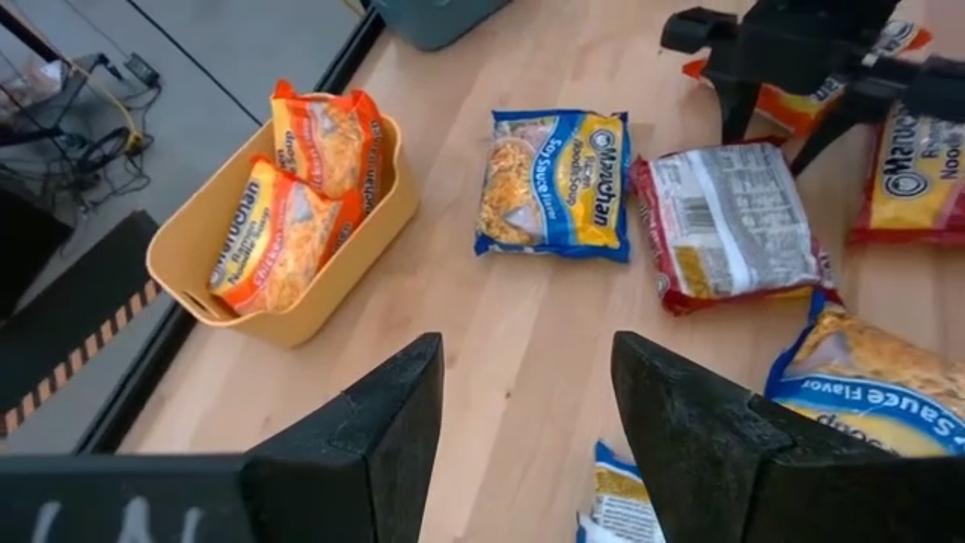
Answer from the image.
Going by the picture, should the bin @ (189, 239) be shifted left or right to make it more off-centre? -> left
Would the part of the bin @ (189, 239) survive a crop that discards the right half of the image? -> yes
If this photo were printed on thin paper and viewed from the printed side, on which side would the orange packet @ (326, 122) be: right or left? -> left
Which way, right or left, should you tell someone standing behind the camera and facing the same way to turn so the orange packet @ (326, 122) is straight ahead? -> left
